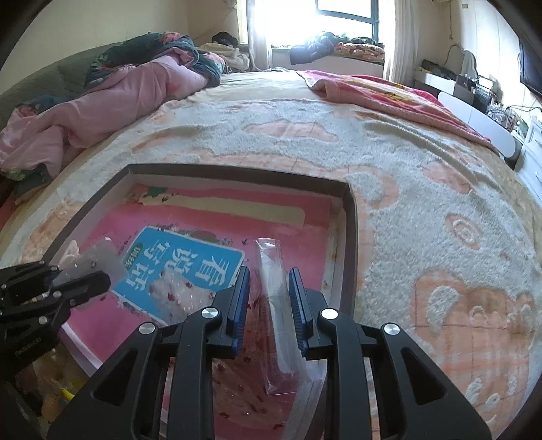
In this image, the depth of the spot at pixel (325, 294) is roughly 6 inches.
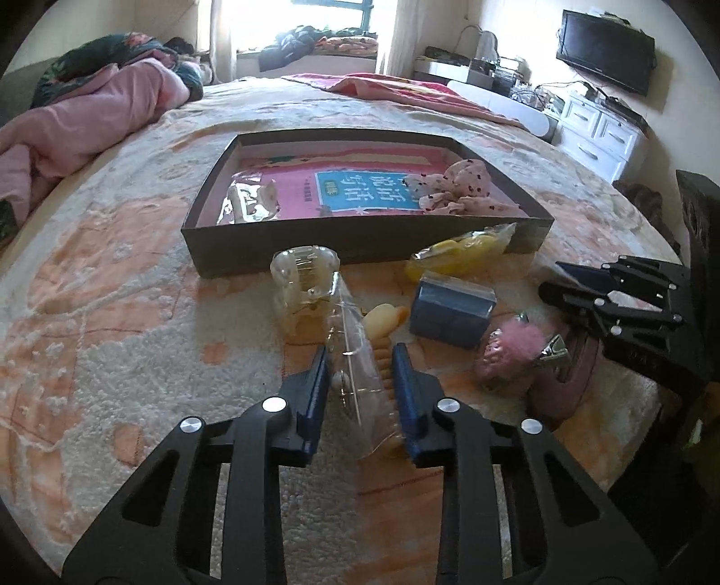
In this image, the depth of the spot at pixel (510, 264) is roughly 8 inches.
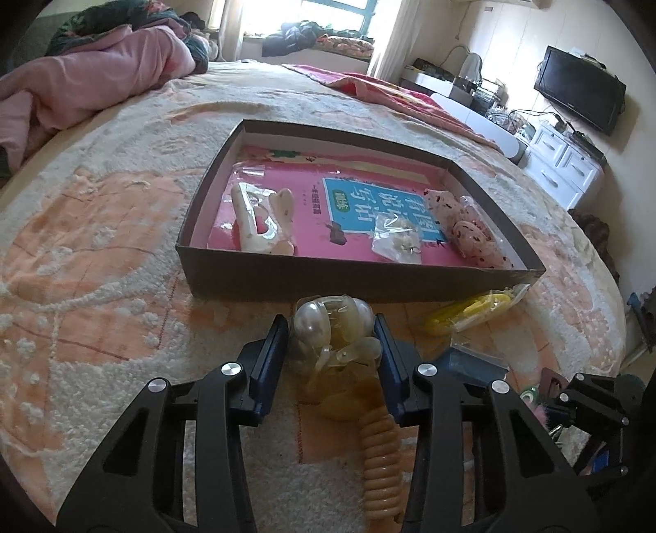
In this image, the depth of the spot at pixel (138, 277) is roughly 5 inches.
